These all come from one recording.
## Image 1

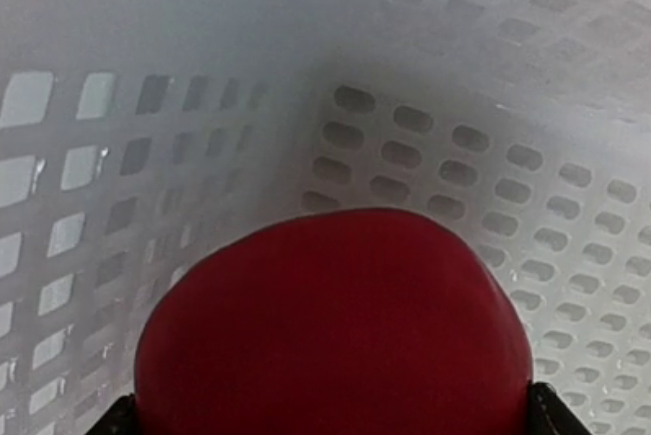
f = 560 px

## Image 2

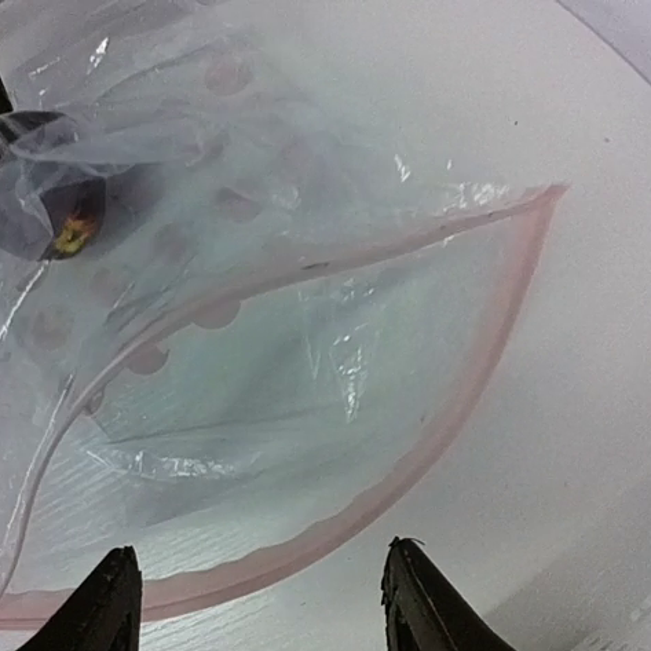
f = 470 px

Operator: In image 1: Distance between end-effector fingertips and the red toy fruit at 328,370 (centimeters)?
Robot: 2.1
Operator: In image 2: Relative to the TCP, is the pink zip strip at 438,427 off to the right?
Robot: Yes.
